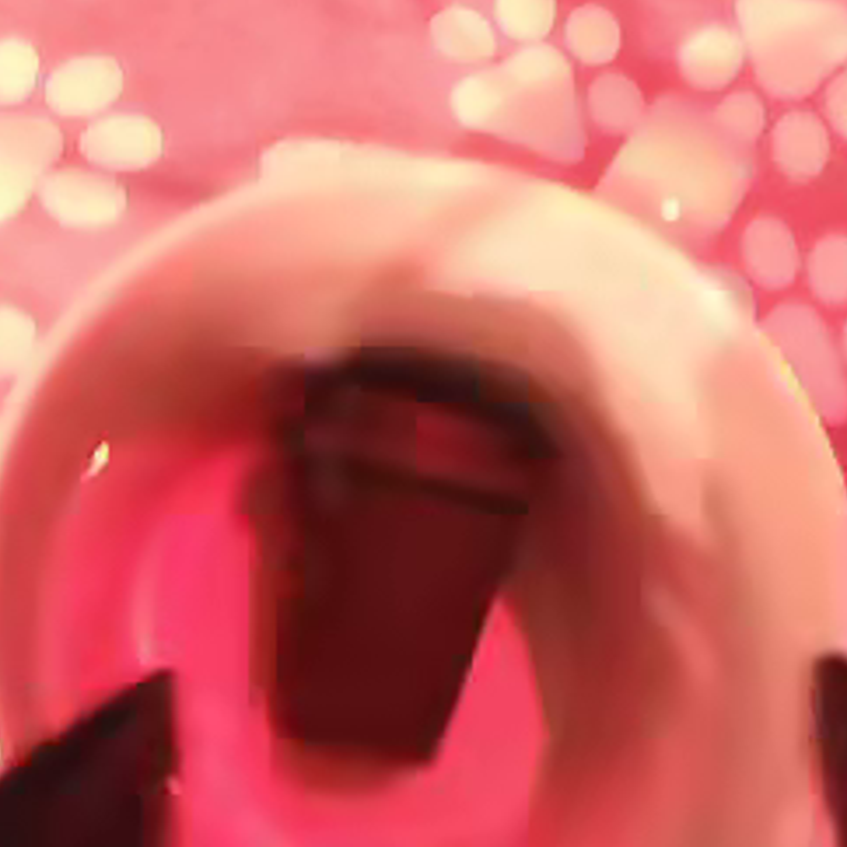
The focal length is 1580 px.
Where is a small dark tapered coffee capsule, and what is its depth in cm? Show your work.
Location: (390, 558)
Edge pixels: (294, 744), (447, 361)
Size in the image = sqrt((447 - 294)^2 + (744 - 361)^2) = 412 px
Actual size: about 5.2 cm
Distance from the camera = focal length * actual size / size in the image = 1580 * 5.2 / 412 = 19.9 cm
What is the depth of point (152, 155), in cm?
23.1
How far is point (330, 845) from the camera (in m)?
0.202
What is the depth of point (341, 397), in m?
0.193
